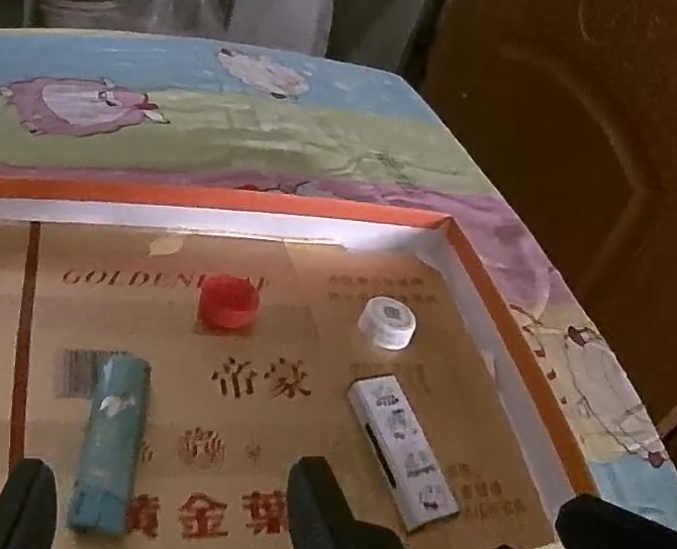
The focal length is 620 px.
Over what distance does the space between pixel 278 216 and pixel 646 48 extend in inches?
23.64

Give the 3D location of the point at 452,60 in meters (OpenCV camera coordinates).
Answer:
(0.234, -0.407, 1.138)

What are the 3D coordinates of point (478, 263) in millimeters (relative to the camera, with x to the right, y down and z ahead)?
(87, -7, 378)

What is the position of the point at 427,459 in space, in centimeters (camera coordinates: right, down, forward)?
(4.3, 8.3, 27.4)

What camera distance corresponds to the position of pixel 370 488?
10.49 inches

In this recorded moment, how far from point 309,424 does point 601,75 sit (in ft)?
2.315

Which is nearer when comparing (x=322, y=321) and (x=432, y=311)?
(x=322, y=321)

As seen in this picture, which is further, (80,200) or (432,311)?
(432,311)

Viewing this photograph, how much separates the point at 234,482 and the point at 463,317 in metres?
0.186

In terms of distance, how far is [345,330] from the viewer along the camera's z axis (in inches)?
13.08

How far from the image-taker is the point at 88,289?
0.967ft

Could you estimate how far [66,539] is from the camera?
0.199 m

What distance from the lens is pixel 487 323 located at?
0.363 metres

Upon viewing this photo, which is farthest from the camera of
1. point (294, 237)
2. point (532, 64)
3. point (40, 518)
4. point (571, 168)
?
point (532, 64)

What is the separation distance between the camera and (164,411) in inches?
10.10

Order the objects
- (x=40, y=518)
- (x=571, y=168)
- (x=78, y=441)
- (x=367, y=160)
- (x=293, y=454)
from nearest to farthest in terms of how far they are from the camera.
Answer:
(x=40, y=518)
(x=78, y=441)
(x=293, y=454)
(x=367, y=160)
(x=571, y=168)

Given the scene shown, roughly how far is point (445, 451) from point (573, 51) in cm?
72.5

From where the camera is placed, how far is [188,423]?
0.844 ft

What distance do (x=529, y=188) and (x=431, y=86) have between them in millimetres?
398

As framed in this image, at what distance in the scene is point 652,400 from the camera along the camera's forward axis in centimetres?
65.8

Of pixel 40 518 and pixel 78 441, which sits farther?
pixel 78 441

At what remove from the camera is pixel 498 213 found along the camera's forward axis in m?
0.516

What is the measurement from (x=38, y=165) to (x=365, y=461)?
27.4 centimetres
